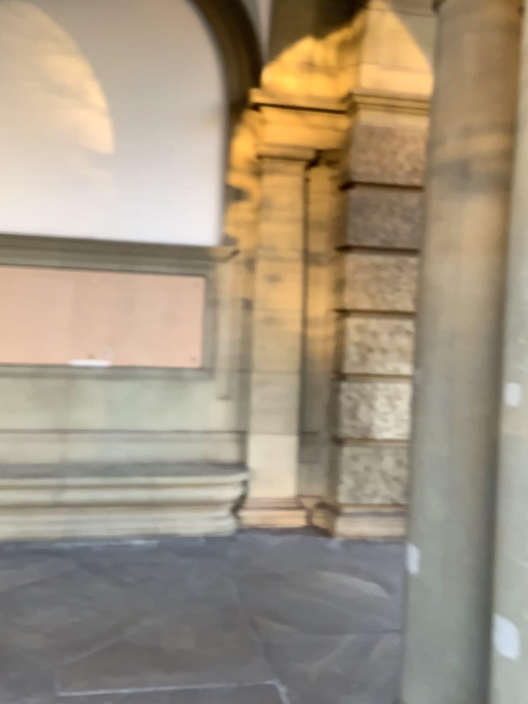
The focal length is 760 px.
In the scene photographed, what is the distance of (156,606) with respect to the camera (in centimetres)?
439

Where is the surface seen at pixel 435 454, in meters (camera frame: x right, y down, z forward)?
(0.61, 0.37, 2.75)

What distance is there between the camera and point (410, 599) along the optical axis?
2.82 metres

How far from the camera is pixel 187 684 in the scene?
353 centimetres

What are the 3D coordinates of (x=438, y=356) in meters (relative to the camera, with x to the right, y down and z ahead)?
(0.63, 0.01, 2.74)

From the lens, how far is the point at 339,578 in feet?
16.5

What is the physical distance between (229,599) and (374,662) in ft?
3.49

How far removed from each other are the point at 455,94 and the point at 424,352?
946 mm

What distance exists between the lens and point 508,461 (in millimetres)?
2143

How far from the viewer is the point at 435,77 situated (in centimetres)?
282

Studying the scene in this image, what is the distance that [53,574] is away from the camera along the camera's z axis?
4.86m

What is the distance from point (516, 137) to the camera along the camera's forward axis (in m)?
2.14

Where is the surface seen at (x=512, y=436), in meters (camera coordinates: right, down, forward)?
(0.69, 0.24, 2.14)

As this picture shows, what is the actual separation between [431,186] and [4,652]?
295 cm

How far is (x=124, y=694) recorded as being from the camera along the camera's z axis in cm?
341
